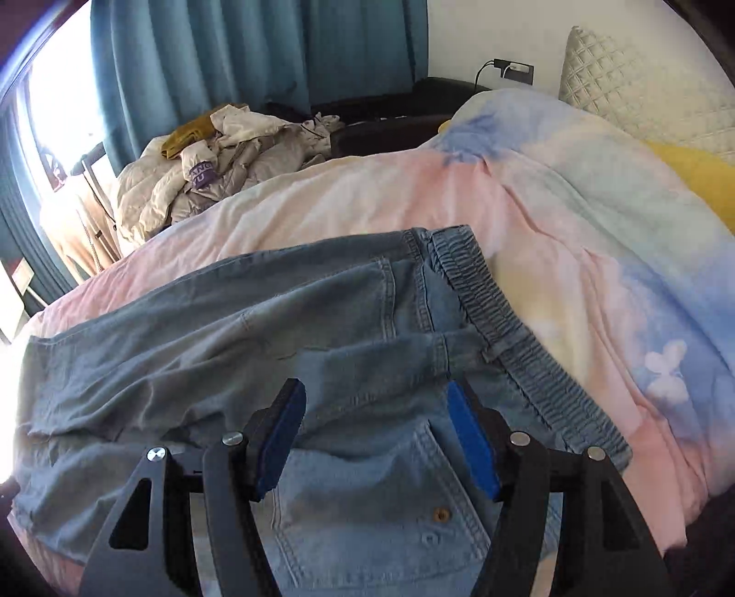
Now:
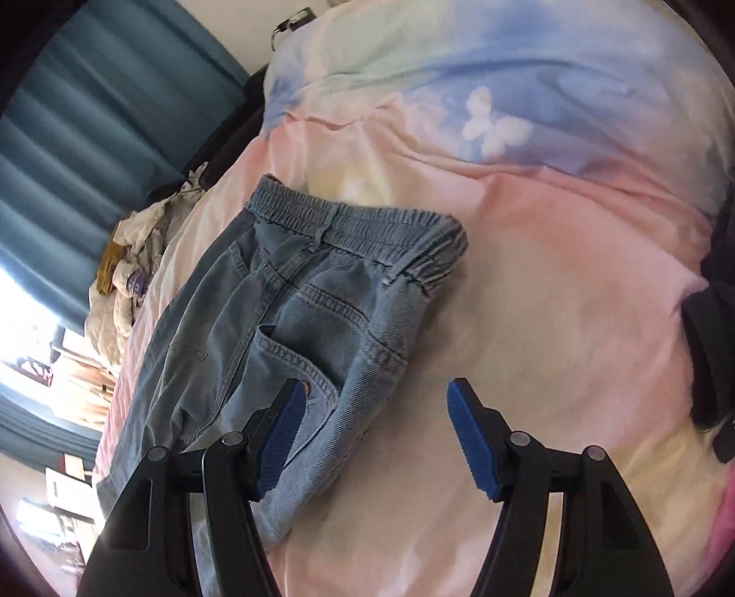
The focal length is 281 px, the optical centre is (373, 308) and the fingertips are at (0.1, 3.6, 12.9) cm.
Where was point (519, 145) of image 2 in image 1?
[671, 402]
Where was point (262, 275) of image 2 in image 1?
[431, 352]
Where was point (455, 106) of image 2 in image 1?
[657, 333]
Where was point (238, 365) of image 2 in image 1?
[337, 419]
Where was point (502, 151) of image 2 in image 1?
[660, 396]
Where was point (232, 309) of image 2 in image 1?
[367, 356]
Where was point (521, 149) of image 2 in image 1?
[669, 405]
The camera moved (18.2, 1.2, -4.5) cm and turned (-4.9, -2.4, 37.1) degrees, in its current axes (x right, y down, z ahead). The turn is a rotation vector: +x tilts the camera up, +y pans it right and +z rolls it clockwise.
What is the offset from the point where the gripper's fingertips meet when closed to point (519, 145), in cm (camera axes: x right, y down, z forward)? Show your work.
In image 1: (671, 402)
Lens distortion: too large to triangulate
Depth: about 17.8 cm
Right of the camera: about 11.9 cm
Down from the camera: about -13.2 cm
From the fingertips = (right, down, depth) - fingertips = (11.9, -13.2, 17.8) - (0.1, 3.6, 12.9) = (11.8, -16.8, 4.9) cm
Between the fingers? no
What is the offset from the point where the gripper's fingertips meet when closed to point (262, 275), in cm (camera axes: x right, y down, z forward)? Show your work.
In image 1: (431, 352)
Lens distortion: small
With the camera's turn undone = (431, 352) rotated by (4.9, 2.4, -37.1) degrees = (450, 282)
Shift in x = 450 - 262 = 188 px
Pixels from centre = 450 - 373 = 77 px
Depth = (focal length * move right - pixels from centre * move ahead) / shift = (281 * 18.2 - 77 * (-4.5)) / 188 = (5114.2 - (-346.5)) / 188 = 5460.7 / 188 = 29.0 cm
Right of the camera: about -12.1 cm
Down from the camera: about -3.5 cm
From the fingertips = (right, down, depth) - fingertips = (-12.1, -3.5, 29.0) - (0.1, 3.6, 12.9) = (-12.2, -7.1, 16.1) cm
Between the fingers? no
